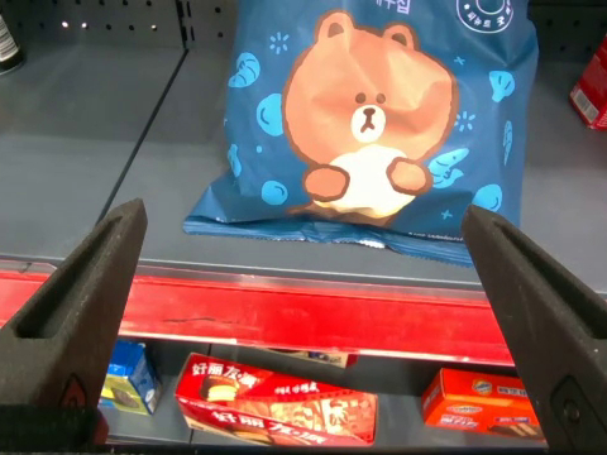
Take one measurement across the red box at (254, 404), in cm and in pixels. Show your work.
True size ≈ 21.9 cm
Opposite edges: (177, 387), (374, 432)
Apparent size = √((374 - 177)² + (432 - 387)²) = 202 px
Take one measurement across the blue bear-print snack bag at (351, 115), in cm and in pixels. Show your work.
True size ≈ 14.2 cm
Opposite edges: (228, 101), (523, 136)
Apparent size = √((523 - 228)² + (136 - 101)²) = 297 px
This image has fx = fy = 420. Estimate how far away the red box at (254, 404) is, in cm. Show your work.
Depth = focal length · true size / apparent size = 420 · 21.9 / 202 = 45.5 cm
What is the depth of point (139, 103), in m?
0.332
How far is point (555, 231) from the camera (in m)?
0.239
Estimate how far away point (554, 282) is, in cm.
9.0
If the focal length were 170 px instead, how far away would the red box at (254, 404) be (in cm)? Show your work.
Depth = focal length · true size / apparent size = 170 · 21.9 / 202 = 18.4 cm
